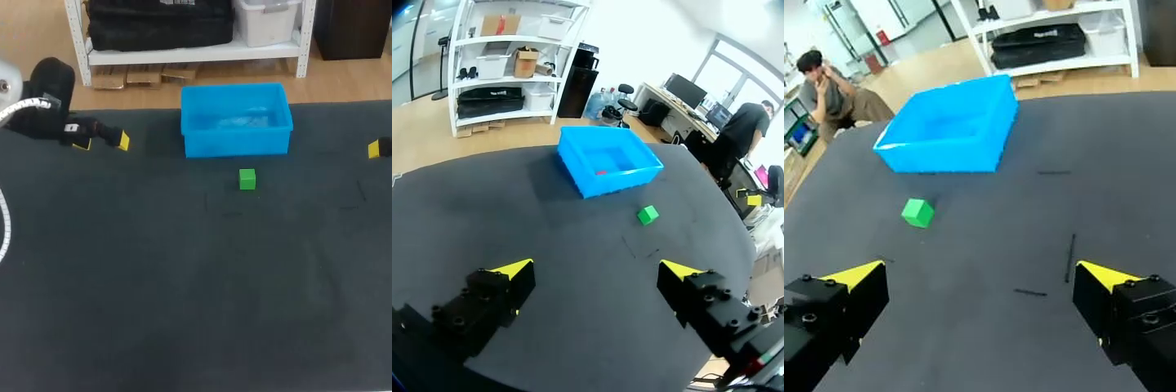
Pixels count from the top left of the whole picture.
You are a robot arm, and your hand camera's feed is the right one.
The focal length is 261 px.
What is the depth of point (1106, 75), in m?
1.62
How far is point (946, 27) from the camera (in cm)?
320.9
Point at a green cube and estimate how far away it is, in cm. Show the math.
Location: (915, 212)
Opposite edges: (904, 206), (933, 218)
Span in the image = √((933 − 904)² + (218 − 206)²) = 31 px
True span ≈ 4.5 cm
Distance = focal length × true span ÷ span in the image = 261 × 4.5 ÷ 31 = 37.9 cm
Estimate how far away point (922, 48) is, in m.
3.59
